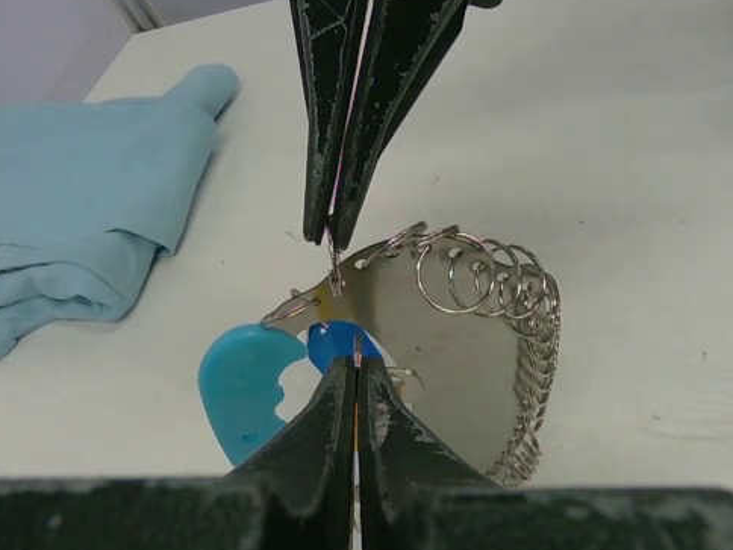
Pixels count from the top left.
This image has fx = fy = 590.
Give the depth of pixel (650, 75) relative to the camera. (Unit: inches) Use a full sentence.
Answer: The depth of pixel (650, 75) is 15.9in.
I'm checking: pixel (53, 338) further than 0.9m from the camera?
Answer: No
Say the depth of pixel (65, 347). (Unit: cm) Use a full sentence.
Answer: The camera sees pixel (65, 347) at a depth of 45.0cm.
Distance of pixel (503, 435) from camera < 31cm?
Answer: Yes
